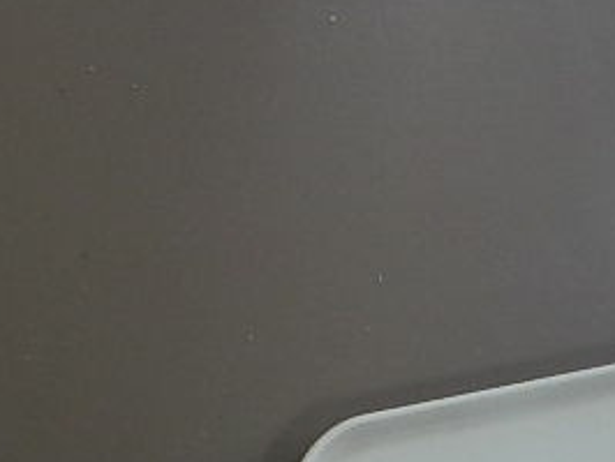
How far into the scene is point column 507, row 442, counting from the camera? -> 41.6 cm
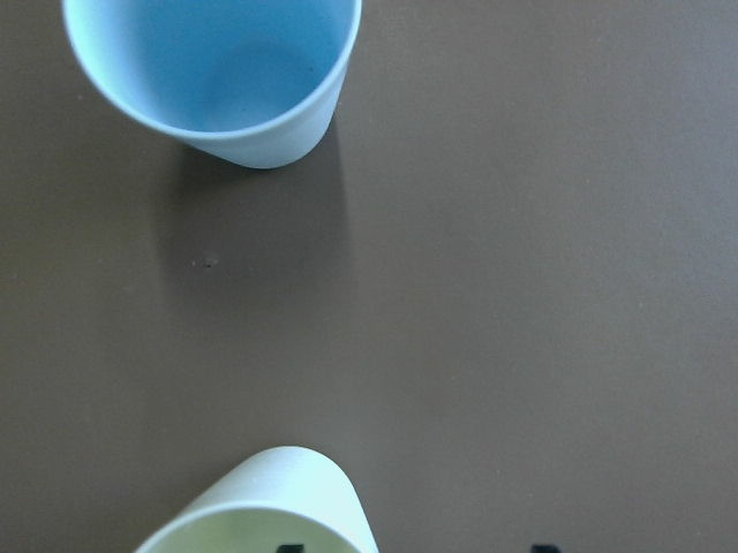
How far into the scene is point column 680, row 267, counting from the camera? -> 22.5 cm
